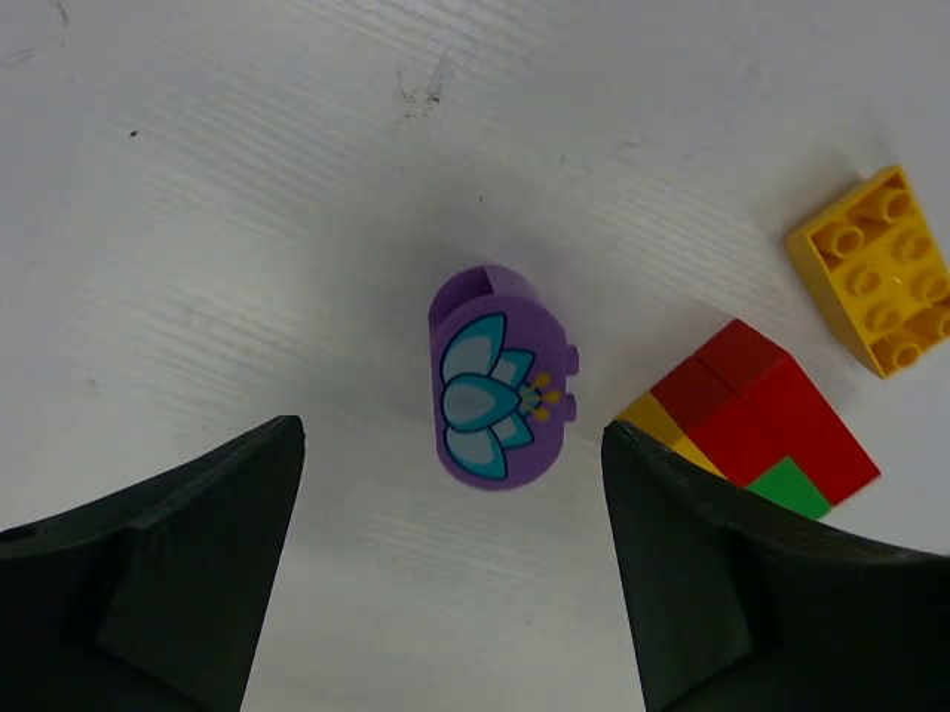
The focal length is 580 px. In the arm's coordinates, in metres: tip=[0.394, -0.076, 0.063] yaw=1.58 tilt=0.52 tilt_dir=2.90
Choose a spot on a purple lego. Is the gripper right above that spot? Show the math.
Purple lego: pixel (506, 359)
Spot straight below the gripper: (442, 405)
Error right in the picture: about 0.018 m
Error up in the picture: about 0.014 m
Picture right, in the arm's axes = (cos(yaw), sin(yaw)) = (cos(1.58), sin(1.58)) = (-0.009, 1.000)
Picture up, in the arm's axes = (-sin(yaw), cos(yaw)) = (-1.000, -0.009)
Move = error right * picture right + error up * picture up = 0.018 * (-0.009, 1.000) + 0.014 * (-1.000, -0.009) = (-0.014, 0.018) m
New position = tip + move = (0.394, -0.076) + (-0.014, 0.018) = (0.380, -0.058) m
Distance to move = sqrt((-0.014)^2 + 0.018^2) = 0.023 m
Lined up (within 0.02 m)? 0.023 >= 0.02, so no
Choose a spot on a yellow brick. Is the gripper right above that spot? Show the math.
Yellow brick: pixel (866, 258)
Spot straight below the gripper: (442, 405)
Error right in the picture: about 0.128 m
Error up in the picture: about 0.038 m
Picture right, in the arm's axes = (cos(yaw), sin(yaw)) = (cos(1.58), sin(1.58)) = (-0.009, 1.000)
Picture up, in the arm's axes = (-sin(yaw), cos(yaw)) = (-1.000, -0.009)
Move = error right * picture right + error up * picture up = 0.128 * (-0.009, 1.000) + 0.038 * (-1.000, -0.009) = (-0.039, 0.128) m
New position = tip + move = (0.394, -0.076) + (-0.039, 0.128) = (0.355, 0.052) m
Distance to move = sqrt((-0.039)^2 + 0.128^2) = 0.134 m
Lined up (within 0.02 m)? 0.134 >= 0.02, so no
